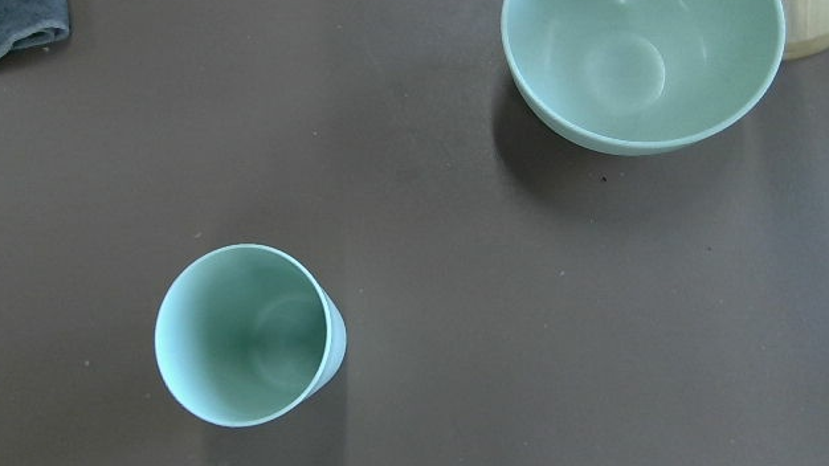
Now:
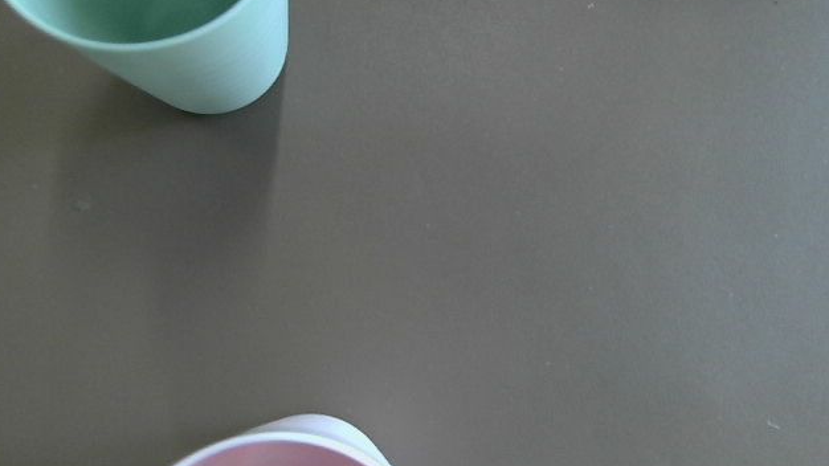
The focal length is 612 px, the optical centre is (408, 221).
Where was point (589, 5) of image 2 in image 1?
[562, 273]
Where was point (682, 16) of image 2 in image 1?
[635, 271]
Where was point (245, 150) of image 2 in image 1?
[326, 415]
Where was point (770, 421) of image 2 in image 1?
out of view
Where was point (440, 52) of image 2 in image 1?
[455, 324]
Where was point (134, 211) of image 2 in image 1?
out of view
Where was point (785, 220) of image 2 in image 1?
[740, 428]
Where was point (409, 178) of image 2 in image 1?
[443, 423]
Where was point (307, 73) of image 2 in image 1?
[363, 352]
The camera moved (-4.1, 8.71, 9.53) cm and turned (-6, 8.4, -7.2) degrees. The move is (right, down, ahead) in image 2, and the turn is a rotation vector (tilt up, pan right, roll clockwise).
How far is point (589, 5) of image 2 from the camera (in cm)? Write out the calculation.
Same point in image 1: (562, 273)
Lens distortion: small
Without the rotation = (562, 273) rotated by (6, -8.4, 7.2) degrees = (466, 221)
Disparity in y = 221 - 5 = 216 px
Pixels from centre = 221 - 221 = 0 px
Depth = (focal length · move down - pixels from centre · move ahead) / disparity = (612 · 8.71 - 0 · 9.53) / 216 = (5330.52 - 0) / 216 = 5330.52 / 216 = 24.7 cm
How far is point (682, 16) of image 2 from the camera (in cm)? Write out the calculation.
Same point in image 1: (635, 271)
Lens distortion: small
Without the rotation = (635, 271) rotated by (6, -8.4, 7.2) degrees = (533, 227)
Disparity in y = 227 - 16 = 211 px
Pixels from centre = 227 - 221 = 6 px
Depth = (focal length · move down - pixels from centre · move ahead) / disparity = (612 · 8.71 - 6 · 9.53) / 211 = (5330.52 - 57.18) / 211 = 5273.34 / 211 = 25.0 cm
